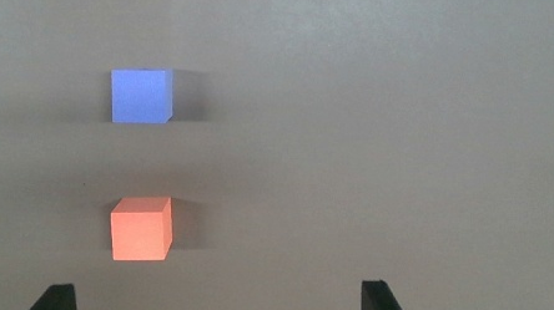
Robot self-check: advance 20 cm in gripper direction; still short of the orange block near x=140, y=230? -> yep
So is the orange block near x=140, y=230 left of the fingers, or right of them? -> Left!
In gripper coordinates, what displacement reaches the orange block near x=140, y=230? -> 11.7 cm to the left / 12.5 cm down / 39.9 cm forward
